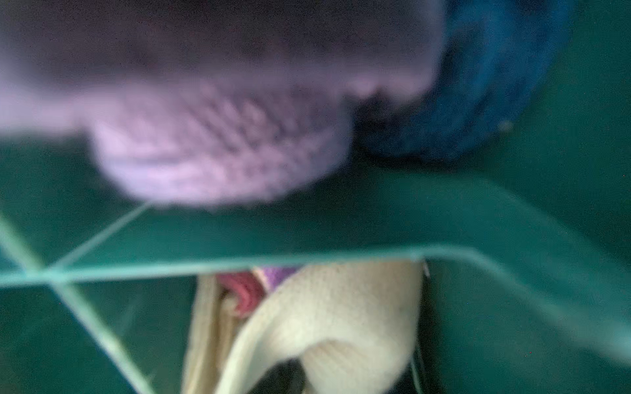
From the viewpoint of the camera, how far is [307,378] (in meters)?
0.06

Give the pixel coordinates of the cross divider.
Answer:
[239,264]

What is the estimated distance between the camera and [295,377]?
0.195ft

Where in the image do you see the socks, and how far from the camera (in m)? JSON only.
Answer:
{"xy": [341, 324], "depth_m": 0.048}

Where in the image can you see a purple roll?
[219, 153]

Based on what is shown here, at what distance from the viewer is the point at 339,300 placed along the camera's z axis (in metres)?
0.05

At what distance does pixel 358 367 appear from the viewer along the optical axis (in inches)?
2.06
